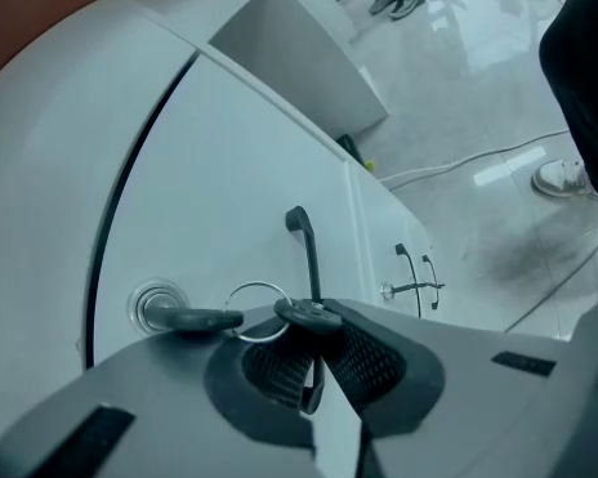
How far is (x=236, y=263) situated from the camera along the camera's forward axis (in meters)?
0.091

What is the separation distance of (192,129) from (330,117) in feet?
2.561

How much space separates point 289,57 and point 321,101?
0.699ft

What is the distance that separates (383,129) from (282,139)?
768 millimetres

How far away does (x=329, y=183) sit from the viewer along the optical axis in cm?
17.1

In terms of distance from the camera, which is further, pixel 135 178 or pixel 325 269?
pixel 325 269

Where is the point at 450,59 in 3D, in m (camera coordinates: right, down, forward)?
(0.641, -0.737, 0.462)

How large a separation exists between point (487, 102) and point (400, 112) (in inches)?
13.72

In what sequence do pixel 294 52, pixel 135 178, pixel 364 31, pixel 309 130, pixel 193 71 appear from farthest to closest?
pixel 364 31 → pixel 294 52 → pixel 309 130 → pixel 193 71 → pixel 135 178

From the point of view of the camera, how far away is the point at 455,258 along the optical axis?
1.538 ft

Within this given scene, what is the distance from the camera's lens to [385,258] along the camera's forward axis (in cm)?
21.6

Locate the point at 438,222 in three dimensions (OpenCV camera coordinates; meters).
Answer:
(0.428, -0.038, 0.514)

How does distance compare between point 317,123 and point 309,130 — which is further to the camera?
point 317,123

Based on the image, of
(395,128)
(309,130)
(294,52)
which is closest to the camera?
(309,130)

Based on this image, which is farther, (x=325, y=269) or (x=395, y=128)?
(x=395, y=128)

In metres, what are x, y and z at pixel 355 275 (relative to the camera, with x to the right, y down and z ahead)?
(0.047, 0.031, 0.162)

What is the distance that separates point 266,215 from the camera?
0.110 m

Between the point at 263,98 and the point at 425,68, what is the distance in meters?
0.954

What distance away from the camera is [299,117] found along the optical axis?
15.4cm

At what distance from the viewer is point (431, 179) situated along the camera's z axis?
21.24 inches

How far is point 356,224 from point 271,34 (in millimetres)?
609

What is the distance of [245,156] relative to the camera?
10.7 centimetres

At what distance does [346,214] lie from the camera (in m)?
0.178
